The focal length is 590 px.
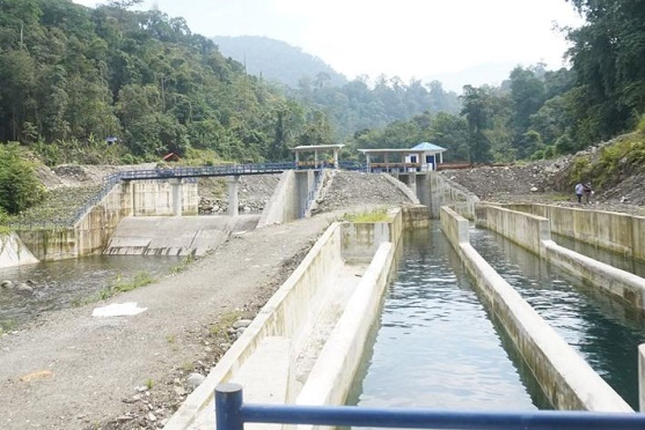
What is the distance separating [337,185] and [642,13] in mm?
24093

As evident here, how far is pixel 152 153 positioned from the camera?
68.9 m

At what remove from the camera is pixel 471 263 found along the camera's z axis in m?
19.9

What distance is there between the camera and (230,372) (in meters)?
7.23

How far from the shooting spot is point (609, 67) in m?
44.2

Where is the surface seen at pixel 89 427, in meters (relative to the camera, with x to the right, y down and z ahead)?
(-2.60, 2.37, 6.63)

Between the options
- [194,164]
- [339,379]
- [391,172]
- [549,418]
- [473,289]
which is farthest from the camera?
[194,164]

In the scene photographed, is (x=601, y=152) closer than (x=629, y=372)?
No

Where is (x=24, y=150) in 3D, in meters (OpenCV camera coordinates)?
(-26.44, -5.71, 52.75)

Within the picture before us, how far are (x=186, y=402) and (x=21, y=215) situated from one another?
34343 millimetres

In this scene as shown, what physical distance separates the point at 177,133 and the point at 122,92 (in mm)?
7910

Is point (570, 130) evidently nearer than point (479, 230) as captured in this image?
No

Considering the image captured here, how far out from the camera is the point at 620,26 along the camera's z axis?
41250 millimetres

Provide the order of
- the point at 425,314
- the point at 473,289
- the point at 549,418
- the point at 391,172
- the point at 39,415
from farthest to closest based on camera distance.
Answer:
the point at 391,172 > the point at 473,289 > the point at 425,314 > the point at 39,415 > the point at 549,418

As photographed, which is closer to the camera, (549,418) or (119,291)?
(549,418)

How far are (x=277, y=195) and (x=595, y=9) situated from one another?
2867 cm

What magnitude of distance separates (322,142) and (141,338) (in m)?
68.6

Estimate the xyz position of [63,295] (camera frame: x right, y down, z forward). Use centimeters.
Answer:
(-939, 293, 2150)

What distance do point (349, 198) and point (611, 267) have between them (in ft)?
72.8

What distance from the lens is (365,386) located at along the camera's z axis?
10.2m

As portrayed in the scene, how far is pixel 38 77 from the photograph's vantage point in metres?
58.2

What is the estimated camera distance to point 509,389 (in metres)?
9.68

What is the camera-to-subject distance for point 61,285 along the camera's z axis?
78.4ft
